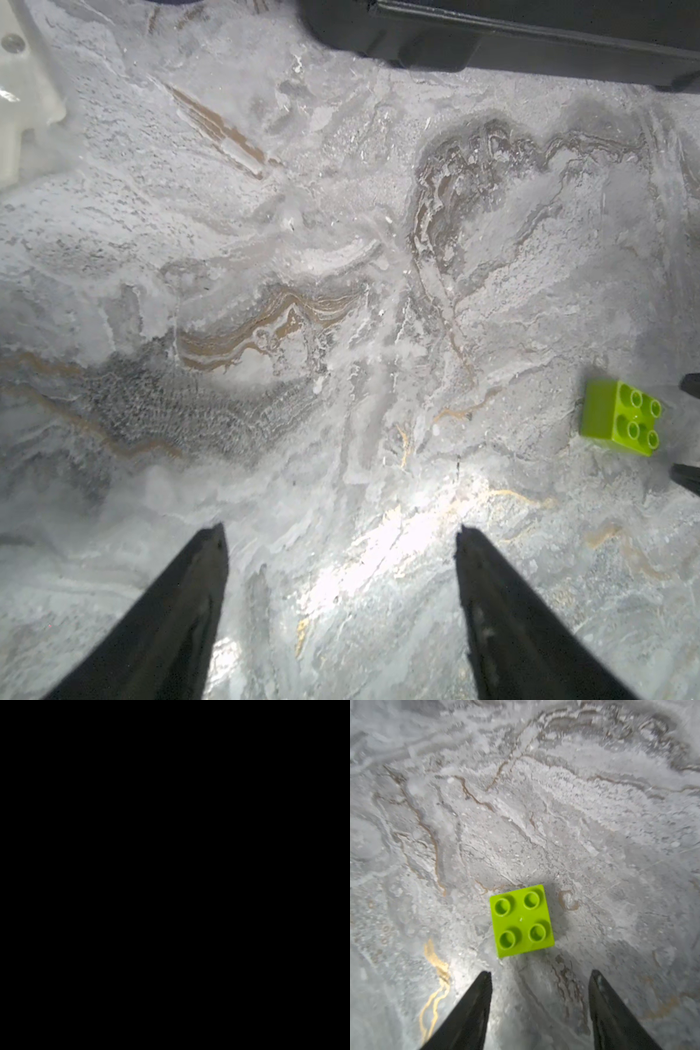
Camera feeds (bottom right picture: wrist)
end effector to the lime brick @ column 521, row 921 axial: 19 mm.
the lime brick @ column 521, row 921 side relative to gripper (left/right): Left.
